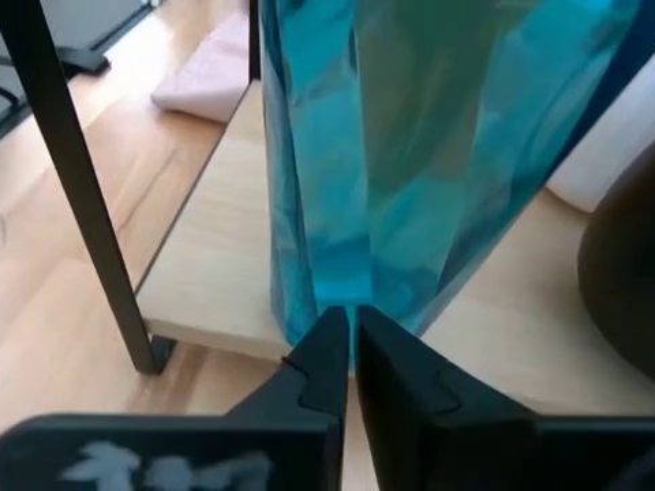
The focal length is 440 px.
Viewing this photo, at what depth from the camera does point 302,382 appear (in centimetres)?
6.6

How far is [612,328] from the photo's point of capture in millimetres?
176

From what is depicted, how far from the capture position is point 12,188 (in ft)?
0.85

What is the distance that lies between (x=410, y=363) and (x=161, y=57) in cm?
41.1

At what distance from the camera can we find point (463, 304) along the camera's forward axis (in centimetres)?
19.4

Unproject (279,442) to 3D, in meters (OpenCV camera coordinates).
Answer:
(-0.004, 0.016, 0.035)

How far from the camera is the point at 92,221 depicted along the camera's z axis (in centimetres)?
12.6

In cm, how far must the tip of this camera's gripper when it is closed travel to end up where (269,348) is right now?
7.1

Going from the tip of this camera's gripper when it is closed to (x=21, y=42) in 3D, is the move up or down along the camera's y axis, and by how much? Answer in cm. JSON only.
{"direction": "up", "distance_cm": 6.1}

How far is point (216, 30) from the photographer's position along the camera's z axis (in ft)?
1.47

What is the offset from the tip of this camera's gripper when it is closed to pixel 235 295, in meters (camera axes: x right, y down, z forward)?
(-0.043, 0.001, 0.069)

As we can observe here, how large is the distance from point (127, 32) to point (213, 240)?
0.34 meters

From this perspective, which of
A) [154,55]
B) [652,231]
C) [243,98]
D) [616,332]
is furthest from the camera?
[154,55]

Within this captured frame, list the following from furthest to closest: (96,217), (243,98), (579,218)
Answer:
1. (243,98)
2. (579,218)
3. (96,217)

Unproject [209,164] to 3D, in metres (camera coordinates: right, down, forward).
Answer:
(-0.063, -0.043, 0.232)

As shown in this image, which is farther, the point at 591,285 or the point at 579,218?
the point at 579,218

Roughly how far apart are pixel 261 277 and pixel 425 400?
131 millimetres

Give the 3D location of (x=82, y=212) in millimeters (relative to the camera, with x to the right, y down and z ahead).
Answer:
(-70, -10, 123)

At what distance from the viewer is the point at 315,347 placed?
0.261ft

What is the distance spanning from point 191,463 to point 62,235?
0.25m

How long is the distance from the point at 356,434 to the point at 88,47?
0.40 m

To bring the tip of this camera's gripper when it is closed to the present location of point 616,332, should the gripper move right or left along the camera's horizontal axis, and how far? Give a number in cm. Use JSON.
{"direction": "right", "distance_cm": 10.7}

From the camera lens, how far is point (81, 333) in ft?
0.67

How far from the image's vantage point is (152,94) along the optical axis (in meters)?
0.34

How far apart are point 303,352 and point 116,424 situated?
0.149 feet

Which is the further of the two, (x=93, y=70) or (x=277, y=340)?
(x=93, y=70)

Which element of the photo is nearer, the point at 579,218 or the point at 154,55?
the point at 579,218
